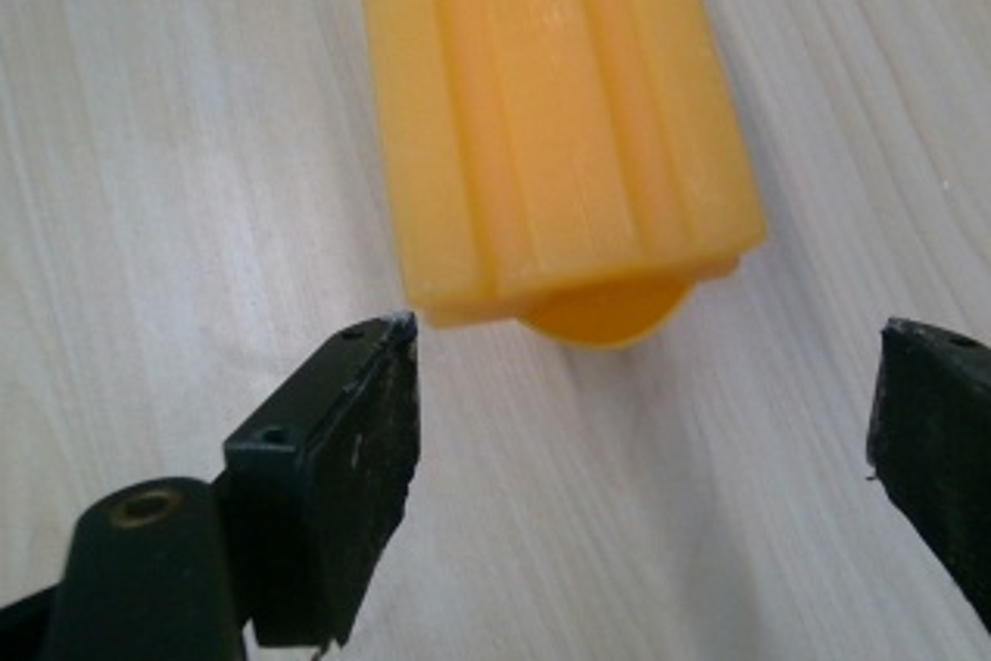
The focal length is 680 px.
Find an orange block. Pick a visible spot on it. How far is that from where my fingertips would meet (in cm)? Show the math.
Where the fingertips would meet: at (632, 344), depth ≈ 11.2 cm
Orange block: at (571, 194), depth ≈ 13.1 cm
Ahead = object depth − fingertip depth = 13.1 − 11.2 = 1.9 cm
Right of the fingertips ≈ -1.0 cm
Down from the fingertips ≈ -2.8 cm
Straight-line distance = √(ahead² + right² + down²) = √(1.9² + (-1.0)² + (-2.8)²) = 3.5 cm
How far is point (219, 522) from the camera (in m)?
0.062
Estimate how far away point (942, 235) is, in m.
0.221
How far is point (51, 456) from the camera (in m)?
0.201
